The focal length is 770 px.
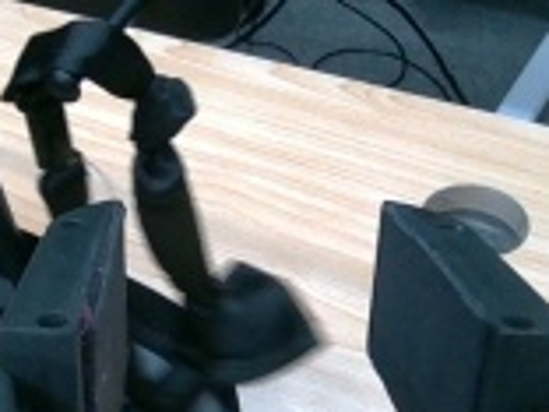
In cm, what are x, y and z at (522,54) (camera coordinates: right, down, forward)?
(49.3, -30.3, 162.4)

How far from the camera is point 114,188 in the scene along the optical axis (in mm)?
403

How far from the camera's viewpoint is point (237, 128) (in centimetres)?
43.8

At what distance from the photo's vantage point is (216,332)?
0.763 ft

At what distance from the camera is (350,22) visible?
1737 mm

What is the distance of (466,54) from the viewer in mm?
1632

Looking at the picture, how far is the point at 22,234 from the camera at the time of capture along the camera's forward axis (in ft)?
1.091

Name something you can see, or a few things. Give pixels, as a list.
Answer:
- disc (476, 216)

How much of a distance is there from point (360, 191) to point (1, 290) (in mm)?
185

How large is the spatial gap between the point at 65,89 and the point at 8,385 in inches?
4.15

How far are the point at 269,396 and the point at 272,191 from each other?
12.2 cm

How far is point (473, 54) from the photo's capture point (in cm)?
163.1

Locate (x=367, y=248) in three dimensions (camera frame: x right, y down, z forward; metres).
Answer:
(0.043, 0.020, 0.369)

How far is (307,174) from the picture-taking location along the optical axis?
1.341 feet

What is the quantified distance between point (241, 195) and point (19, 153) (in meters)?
0.135
